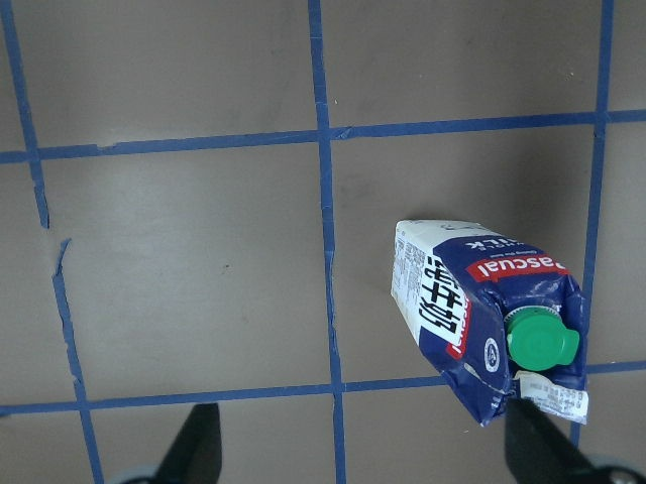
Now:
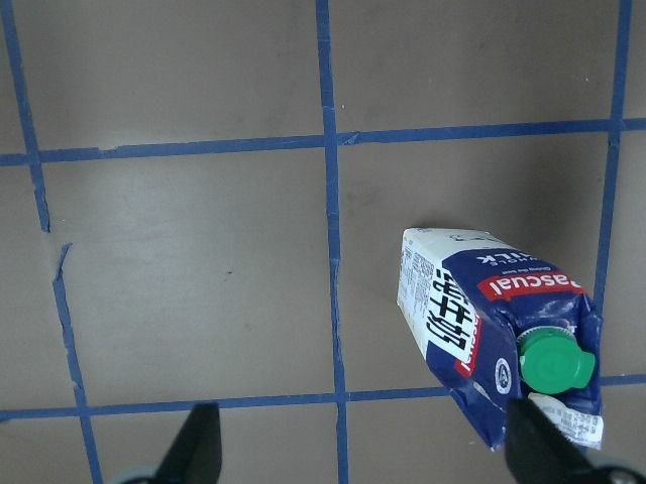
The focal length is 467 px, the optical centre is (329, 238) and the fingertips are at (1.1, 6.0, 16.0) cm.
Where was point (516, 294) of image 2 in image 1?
[503, 276]
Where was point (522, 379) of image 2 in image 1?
[510, 357]
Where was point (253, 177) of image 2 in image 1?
[249, 172]
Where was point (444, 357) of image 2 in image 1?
[436, 341]
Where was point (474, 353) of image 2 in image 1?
[465, 336]
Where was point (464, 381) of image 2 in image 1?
[455, 363]
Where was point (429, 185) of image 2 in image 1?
[421, 177]
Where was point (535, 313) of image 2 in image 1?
[521, 293]
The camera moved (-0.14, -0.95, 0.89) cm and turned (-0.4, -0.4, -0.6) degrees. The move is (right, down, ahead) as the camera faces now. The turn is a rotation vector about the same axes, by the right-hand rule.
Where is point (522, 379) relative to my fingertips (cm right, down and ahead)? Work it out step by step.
Match in image 1: (510, 357)
Lens distortion: small
Corrected for the turn = (510, 357) rotated by (0.4, 0.4, 0.6) degrees = (512, 356)
Parallax in y = 356 - 379 = -23 px
Pixels from centre = 356 - 238 = 118 px
Depth = (focal length * move down - pixels from centre * move ahead) / parallax = (467 * (-0.95) - 118 * 0.89) / (-23) = (-443.65 - 105.02) / (-23) = -548.67 / (-23) = 23.9 cm
Right of the camera = (x - centre x) * depth / focal length = (522 - 329) * 23.9 / 467 = 9.9 cm
Down from the camera = (y - centre y) * depth / focal length = (379 - 238) * 23.9 / 467 = 7.2 cm
From the fingertips = (right, down, depth) - fingertips = (9.9, 7.2, 23.9) - (1.1, 6.0, 16.0) = (8.8, 1.2, 7.9) cm
Between the fingers? no
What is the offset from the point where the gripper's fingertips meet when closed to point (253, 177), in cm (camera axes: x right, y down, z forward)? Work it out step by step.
Match in image 1: (249, 172)
Lens distortion: small
Corrected for the turn = (249, 172) rotated by (0.4, 0.4, 0.6) degrees = (253, 168)
Parallax in y = 168 - 177 = -9 px, too small to triangulate
Depth: about 39.0 cm
Right of the camera = (x - centre x) * depth / focal length = (253 - 329) * 39.0 / 467 = -6.3 cm
Down from the camera = (y - centre y) * depth / focal length = (177 - 238) * 39.0 / 467 = -5.1 cm
From the fingertips = (right, down, depth) - fingertips = (-6.3, -5.1, 39.0) - (1.1, 6.0, 16.0) = (-7.4, -11.1, 23.0) cm
Between the fingers? no
